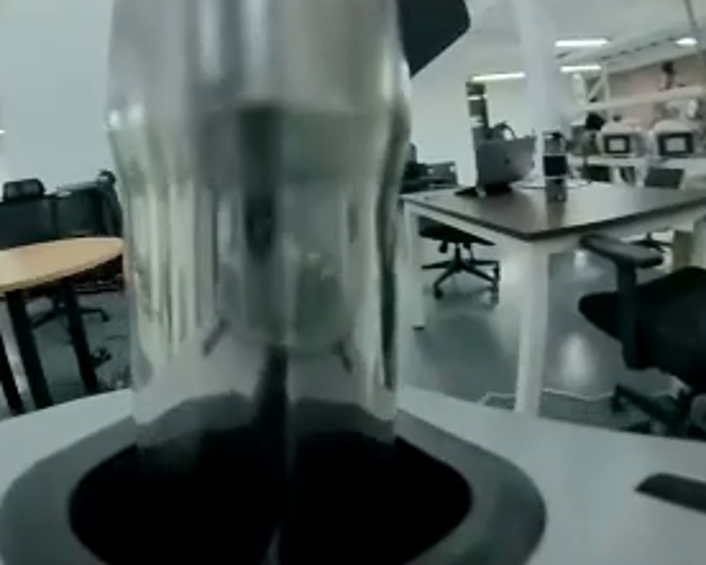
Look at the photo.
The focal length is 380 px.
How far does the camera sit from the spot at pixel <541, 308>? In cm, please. 106.6
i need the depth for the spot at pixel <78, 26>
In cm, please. 289.0
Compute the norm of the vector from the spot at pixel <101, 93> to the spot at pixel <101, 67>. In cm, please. 29.5
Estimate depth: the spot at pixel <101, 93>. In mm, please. 3165
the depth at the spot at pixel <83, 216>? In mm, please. 2870
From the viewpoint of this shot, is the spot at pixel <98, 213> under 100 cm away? Nope
